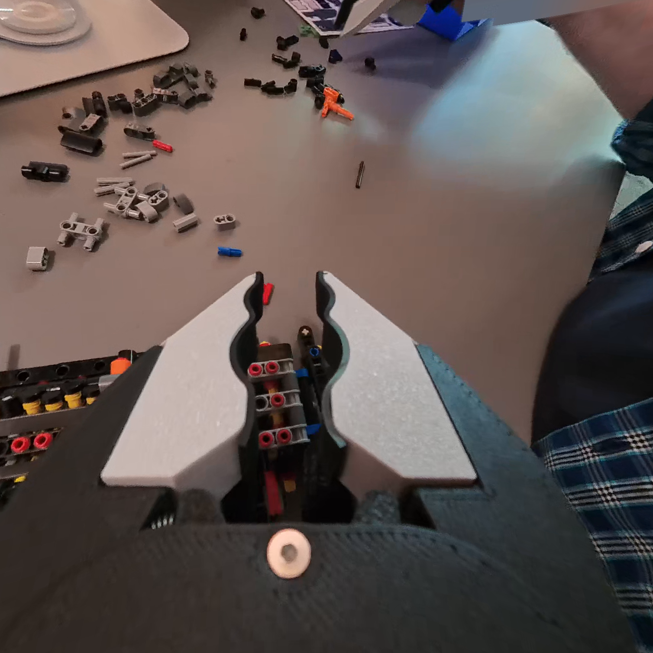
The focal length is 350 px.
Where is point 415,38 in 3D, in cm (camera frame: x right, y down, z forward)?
(10.7, -36.1, 43.2)

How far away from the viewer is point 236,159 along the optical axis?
0.891 feet

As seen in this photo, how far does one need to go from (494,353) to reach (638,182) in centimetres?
31.3

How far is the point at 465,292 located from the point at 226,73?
0.980ft

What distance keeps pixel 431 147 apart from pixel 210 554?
37.6 cm

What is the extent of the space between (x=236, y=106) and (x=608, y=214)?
1.201 feet

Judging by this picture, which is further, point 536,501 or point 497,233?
point 497,233

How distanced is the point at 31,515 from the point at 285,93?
0.37m

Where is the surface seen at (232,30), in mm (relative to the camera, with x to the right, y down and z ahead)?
(-102, -318, 350)

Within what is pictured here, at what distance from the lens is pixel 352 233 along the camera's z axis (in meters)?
0.27

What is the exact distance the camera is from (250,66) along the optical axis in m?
0.33

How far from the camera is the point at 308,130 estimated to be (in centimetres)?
30.9

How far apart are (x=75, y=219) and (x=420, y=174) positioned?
10.95 inches

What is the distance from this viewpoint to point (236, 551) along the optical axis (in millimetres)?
50

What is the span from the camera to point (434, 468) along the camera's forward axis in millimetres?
68

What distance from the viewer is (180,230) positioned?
0.23 metres

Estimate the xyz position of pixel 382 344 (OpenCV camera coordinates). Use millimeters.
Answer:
(14, 4, 96)

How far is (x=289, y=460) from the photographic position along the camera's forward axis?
154 mm

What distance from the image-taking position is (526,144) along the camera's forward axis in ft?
1.25
